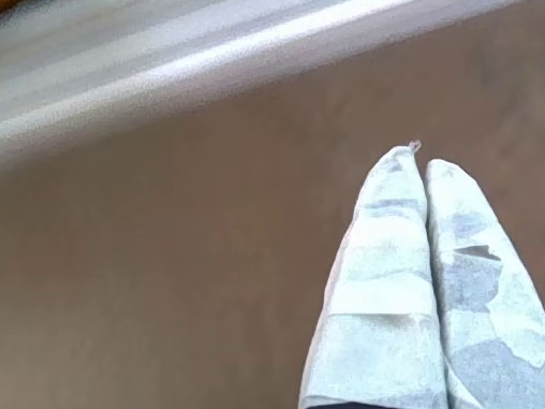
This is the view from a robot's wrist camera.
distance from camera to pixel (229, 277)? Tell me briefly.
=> I'd estimate 0.750 meters.
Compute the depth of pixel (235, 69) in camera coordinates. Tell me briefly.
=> The depth is 0.711 meters.
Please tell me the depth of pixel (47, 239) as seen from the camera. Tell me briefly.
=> The camera is 0.824 meters from pixel (47, 239).
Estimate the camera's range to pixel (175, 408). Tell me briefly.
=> I'd estimate 0.762 meters.
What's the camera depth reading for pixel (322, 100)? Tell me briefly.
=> About 0.726 meters.
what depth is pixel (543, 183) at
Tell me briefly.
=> Approximately 0.647 meters.
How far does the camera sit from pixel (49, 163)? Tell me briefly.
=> The depth is 0.828 meters.
